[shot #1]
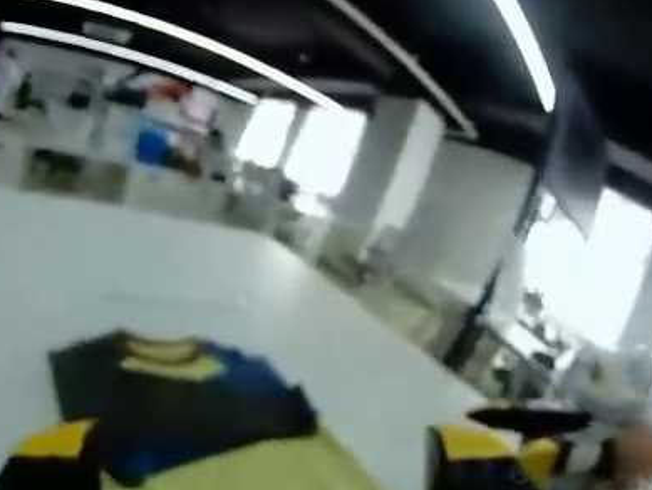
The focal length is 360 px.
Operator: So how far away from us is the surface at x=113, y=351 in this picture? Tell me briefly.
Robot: About 1.3 feet from the camera.
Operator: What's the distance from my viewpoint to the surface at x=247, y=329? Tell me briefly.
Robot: Roughly 2.1 feet from the viewpoint.
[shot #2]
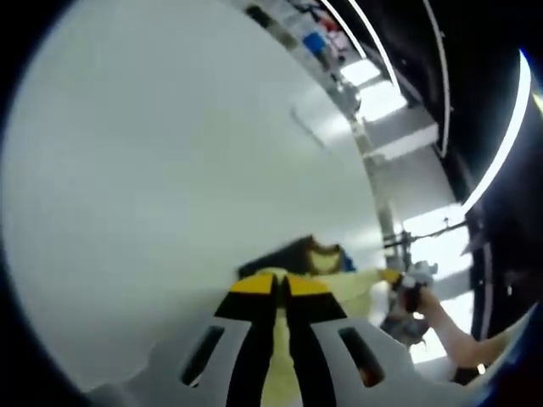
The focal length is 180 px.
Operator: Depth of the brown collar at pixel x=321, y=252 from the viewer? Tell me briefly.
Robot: About 0.9 feet.
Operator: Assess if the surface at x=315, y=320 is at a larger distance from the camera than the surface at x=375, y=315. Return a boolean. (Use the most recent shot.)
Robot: False
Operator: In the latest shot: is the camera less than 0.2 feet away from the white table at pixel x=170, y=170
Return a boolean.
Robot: False
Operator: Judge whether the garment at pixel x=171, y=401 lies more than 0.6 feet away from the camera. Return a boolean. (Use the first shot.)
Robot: True
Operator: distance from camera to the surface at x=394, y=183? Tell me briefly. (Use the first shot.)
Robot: 15.3 feet from the camera.
